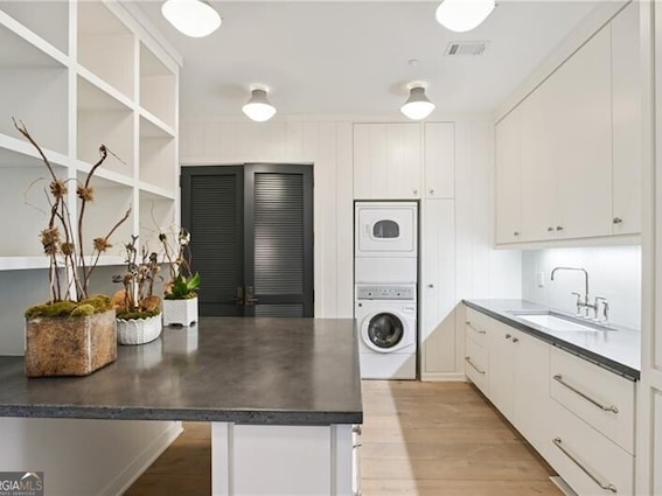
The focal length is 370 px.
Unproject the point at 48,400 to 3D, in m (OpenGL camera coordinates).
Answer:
(-0.77, -0.42, -1.04)

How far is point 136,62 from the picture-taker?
213cm

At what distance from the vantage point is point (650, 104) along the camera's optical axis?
1.18 meters

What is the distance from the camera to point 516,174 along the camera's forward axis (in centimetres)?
316

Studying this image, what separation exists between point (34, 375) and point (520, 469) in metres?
2.49

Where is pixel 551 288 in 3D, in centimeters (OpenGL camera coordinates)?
(190, -35, -311)

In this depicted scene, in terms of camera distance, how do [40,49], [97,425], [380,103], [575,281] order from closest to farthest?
[40,49], [97,425], [575,281], [380,103]

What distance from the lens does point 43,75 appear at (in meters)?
1.60

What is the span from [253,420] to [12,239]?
136 centimetres

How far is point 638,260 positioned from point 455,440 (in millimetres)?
1637

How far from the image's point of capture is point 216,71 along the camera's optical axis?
288 centimetres

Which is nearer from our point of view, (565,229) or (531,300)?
(565,229)

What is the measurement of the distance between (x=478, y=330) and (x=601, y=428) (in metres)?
1.69

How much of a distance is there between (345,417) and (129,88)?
212cm

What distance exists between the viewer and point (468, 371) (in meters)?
3.56

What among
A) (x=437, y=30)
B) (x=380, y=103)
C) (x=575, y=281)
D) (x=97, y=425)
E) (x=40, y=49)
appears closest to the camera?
(x=40, y=49)

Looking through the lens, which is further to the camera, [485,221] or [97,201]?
[485,221]

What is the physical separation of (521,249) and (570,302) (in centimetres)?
58

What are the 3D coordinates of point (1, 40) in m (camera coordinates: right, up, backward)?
(-1.19, 0.75, -1.39)

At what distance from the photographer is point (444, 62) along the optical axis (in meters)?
2.67

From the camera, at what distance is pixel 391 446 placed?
97.5 inches

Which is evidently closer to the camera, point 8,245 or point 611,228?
point 8,245

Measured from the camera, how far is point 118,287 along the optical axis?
87.6 inches
